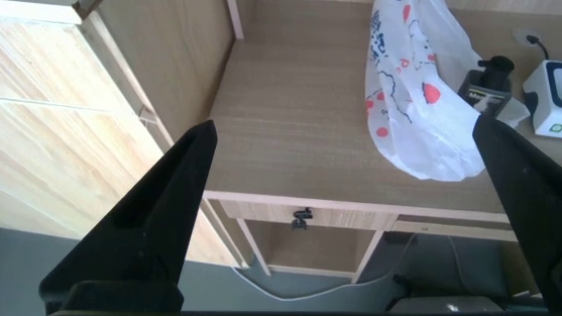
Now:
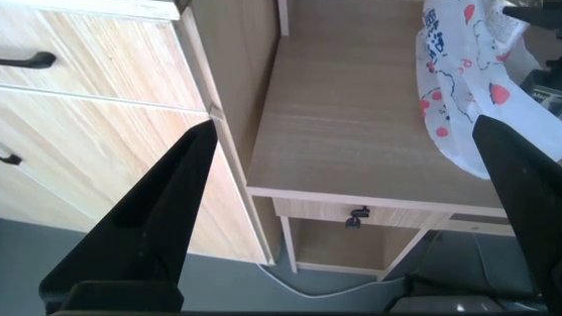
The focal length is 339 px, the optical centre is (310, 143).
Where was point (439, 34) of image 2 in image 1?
[380, 35]
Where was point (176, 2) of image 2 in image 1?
[75, 6]
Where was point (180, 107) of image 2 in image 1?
[109, 110]
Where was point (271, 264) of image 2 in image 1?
[245, 266]
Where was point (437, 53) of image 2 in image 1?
[379, 53]
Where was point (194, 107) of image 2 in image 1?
[123, 110]
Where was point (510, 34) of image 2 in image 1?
[440, 35]
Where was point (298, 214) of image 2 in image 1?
[249, 216]
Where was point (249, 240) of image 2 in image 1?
[215, 243]
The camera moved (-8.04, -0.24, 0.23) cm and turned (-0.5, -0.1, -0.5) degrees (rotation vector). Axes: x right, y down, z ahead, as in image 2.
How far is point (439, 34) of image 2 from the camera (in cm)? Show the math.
In image 1: (380, 35)
Lens distortion: small
Corrected for the turn = (380, 35) rotated by (0.5, 0.1, 0.5) degrees = (382, 32)
Parallax in x = 382 − 439 = -57 px
Pixels from centre = 382 − 310 = 72 px
Depth = (focal length × move right − pixels from centre × move ahead) / parallax = (339 × (-8.04) − 72 × 0.23) / (-57) = (-2725.56 − 16.56) / (-57) = -2742.12 / (-57) = 48.1 cm
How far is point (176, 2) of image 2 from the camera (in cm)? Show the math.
In image 1: (75, 6)
Lens distortion: small
Corrected for the turn = (75, 6) rotated by (0.5, 0.1, 0.5) degrees = (76, 1)
Parallax in x = 76 − 176 = -100 px
Pixels from centre = 76 − 310 = -234 px
Depth = (focal length × move right − pixels from centre × move ahead) / parallax = (339 × (-8.04) − (-234) × 0.23) / (-100) = (-2725.56 − (-53.82)) / (-100) = -2671.74 / (-100) = 26.7 cm
